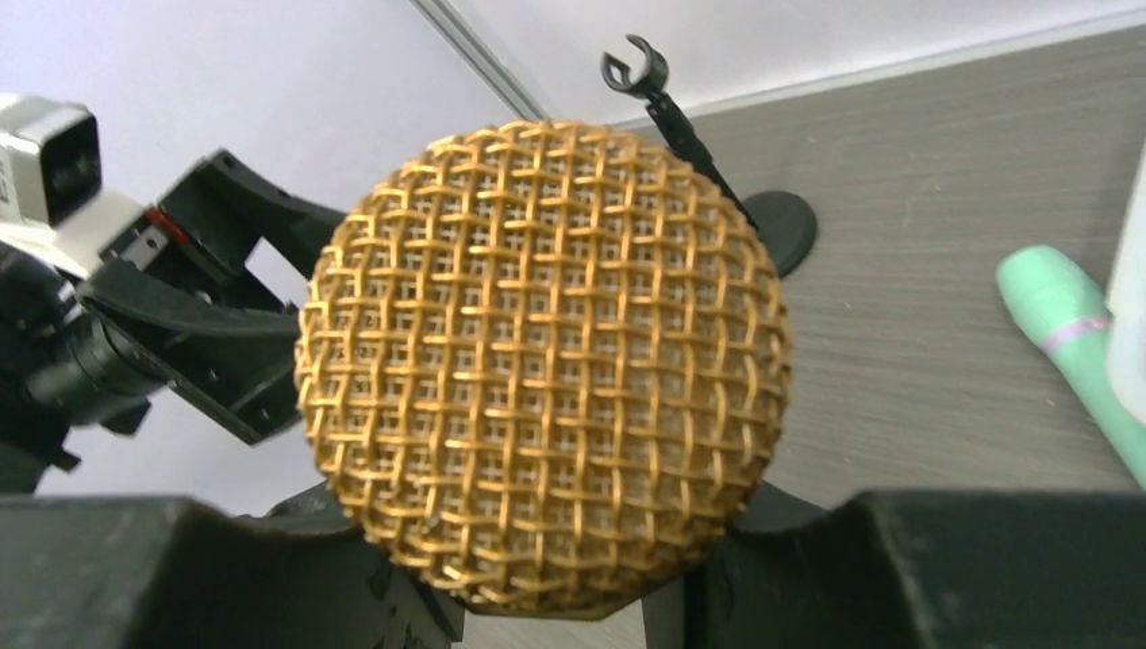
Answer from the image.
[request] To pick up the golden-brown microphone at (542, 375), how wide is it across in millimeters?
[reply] 59 millimeters
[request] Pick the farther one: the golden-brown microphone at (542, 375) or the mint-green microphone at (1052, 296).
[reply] the mint-green microphone
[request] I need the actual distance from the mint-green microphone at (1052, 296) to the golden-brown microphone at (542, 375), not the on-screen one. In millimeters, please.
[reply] 405 millimeters
